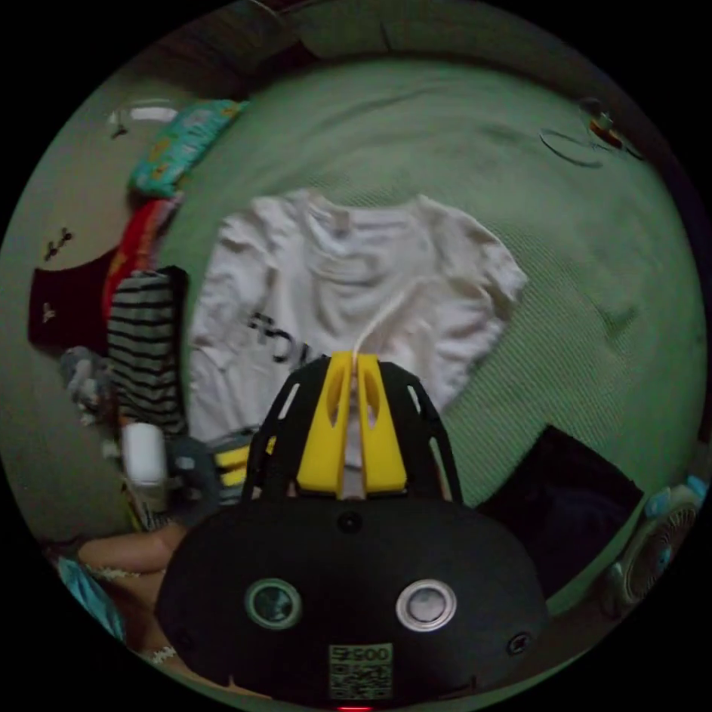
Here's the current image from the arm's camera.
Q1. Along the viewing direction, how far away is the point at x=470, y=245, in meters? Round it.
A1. 0.25

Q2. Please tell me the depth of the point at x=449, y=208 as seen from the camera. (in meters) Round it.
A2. 0.26

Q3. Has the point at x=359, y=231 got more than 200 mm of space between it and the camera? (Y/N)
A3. Y

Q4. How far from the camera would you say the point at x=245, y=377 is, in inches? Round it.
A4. 15

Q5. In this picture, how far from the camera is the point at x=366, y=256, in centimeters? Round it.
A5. 30

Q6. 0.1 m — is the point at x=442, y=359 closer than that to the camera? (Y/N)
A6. N

